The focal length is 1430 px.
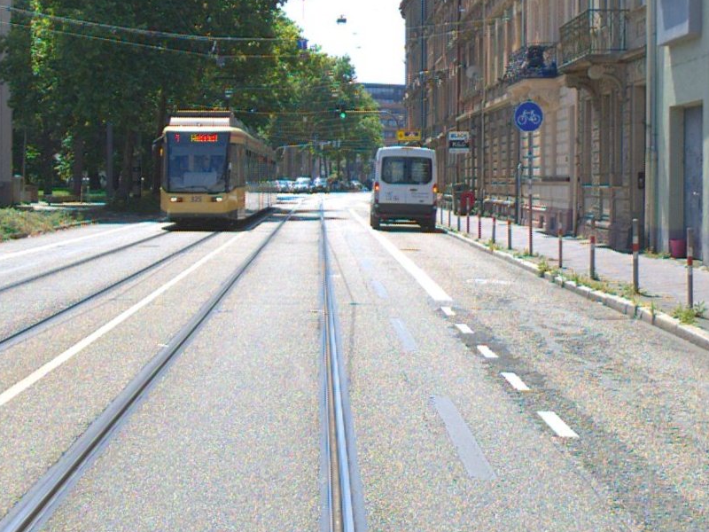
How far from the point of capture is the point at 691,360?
13.2m

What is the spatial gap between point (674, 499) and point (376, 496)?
1.51 metres

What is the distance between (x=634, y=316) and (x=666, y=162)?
432 inches

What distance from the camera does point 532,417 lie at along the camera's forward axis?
378 inches

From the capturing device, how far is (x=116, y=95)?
5609 centimetres

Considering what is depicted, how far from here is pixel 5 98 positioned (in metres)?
62.7

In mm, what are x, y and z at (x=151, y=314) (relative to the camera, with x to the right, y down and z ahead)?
(-2340, 529, 16496)

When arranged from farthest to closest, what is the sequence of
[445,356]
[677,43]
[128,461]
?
1. [677,43]
2. [445,356]
3. [128,461]

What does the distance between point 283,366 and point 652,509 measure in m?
5.58

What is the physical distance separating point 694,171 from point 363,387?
698 inches

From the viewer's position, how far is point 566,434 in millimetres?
9215

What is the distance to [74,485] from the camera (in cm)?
753

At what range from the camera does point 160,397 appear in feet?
34.2

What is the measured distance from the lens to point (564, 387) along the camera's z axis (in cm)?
1134

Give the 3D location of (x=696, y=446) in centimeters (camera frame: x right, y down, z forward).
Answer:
(208, 104, 880)

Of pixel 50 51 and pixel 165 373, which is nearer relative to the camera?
pixel 165 373

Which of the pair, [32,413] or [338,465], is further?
[32,413]

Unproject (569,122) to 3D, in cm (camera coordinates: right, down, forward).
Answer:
(587, -373, 3893)

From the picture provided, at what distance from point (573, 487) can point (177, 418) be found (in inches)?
121

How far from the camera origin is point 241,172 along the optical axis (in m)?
44.9

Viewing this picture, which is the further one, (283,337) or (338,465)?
(283,337)

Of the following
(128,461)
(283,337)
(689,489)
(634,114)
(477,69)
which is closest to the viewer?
(689,489)

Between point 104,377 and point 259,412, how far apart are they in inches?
84.2
